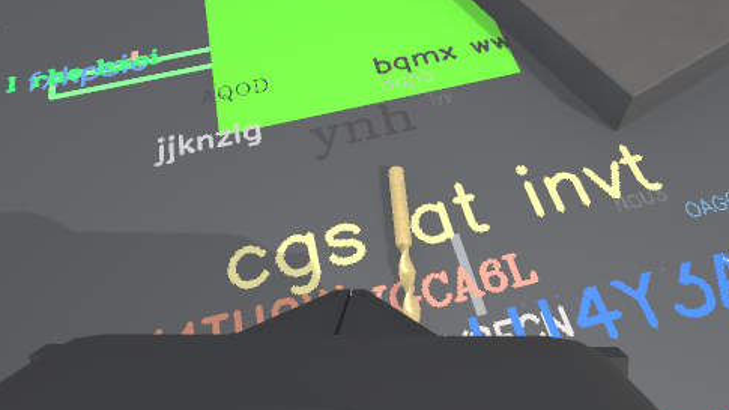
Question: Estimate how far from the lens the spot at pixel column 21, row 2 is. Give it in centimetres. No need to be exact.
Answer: It's 28 cm away.

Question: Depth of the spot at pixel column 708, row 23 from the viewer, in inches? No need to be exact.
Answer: Maybe 8 in.

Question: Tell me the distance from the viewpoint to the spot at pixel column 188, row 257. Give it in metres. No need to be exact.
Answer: I'd say 0.20 m.

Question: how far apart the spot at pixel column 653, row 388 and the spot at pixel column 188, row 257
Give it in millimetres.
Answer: 160 mm or so.

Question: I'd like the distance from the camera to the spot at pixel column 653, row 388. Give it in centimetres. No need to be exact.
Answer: I'd say 17 cm.

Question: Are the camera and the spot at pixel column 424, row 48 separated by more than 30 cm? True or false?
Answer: false

